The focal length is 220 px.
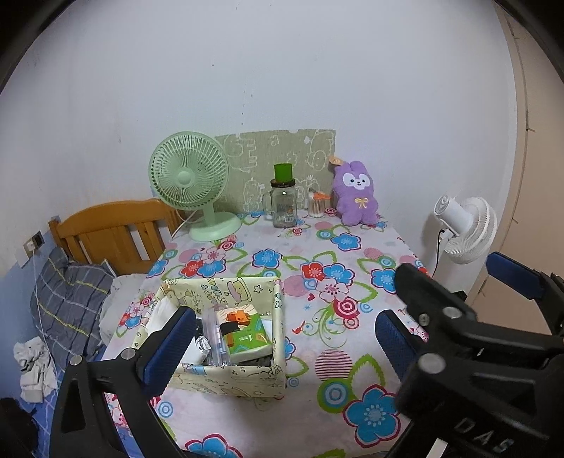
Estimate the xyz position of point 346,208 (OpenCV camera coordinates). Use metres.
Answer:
(0.189, -0.115, 0.634)

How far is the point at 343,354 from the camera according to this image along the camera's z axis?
299 millimetres

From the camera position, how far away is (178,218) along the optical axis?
726mm

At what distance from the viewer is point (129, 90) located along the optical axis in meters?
0.47

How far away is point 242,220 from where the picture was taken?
71.3 cm

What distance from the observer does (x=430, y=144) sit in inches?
25.00

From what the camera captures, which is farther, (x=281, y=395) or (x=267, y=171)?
(x=267, y=171)

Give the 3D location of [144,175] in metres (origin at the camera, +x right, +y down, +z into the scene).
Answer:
(-0.525, -0.264, 0.661)

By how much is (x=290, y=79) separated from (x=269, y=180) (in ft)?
1.17

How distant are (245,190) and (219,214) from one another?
0.12 metres

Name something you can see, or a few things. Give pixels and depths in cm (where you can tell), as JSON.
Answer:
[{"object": "orange lid", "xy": [321, 197], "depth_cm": 64.7}, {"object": "purple plush rabbit", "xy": [354, 199], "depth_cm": 62.0}, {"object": "green cup", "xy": [282, 173], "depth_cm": 57.6}, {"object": "patterned green board", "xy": [282, 148], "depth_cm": 65.8}, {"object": "glass mug jar", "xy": [282, 206]}, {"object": "green tissue pack", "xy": [246, 335], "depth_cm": 23.7}]

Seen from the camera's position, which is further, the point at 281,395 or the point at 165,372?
the point at 281,395

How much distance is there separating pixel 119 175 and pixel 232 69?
581mm

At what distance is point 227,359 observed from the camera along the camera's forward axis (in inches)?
9.60

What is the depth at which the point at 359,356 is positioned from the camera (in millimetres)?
292

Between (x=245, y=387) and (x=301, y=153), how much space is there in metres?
0.66

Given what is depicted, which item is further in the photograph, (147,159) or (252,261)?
(147,159)

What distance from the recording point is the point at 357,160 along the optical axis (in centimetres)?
68.0
